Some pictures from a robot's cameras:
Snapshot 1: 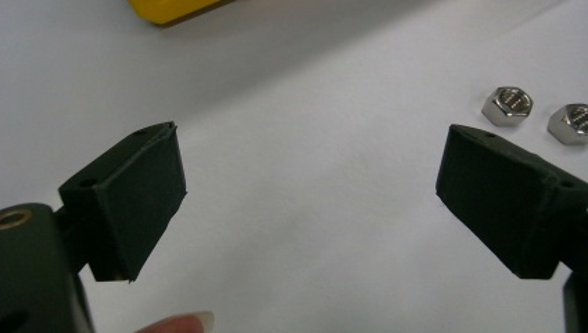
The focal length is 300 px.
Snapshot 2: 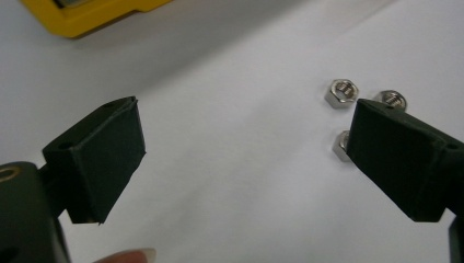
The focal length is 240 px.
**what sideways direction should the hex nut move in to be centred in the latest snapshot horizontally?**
left

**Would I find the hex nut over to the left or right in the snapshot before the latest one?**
right

